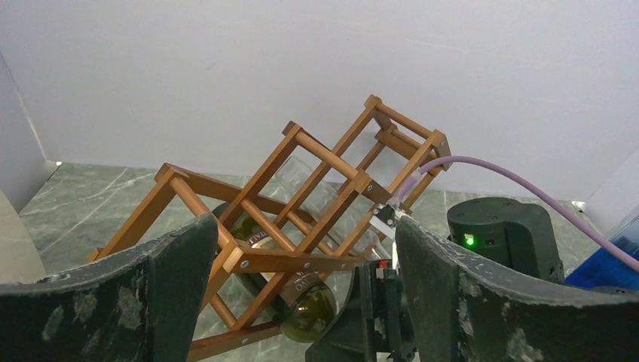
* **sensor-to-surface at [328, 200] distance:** 53 centimeters
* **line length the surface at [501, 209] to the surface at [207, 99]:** 49 centimeters
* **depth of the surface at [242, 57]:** 53 centimeters
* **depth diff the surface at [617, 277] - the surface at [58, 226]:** -11 centimeters
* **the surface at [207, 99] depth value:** 57 centimeters
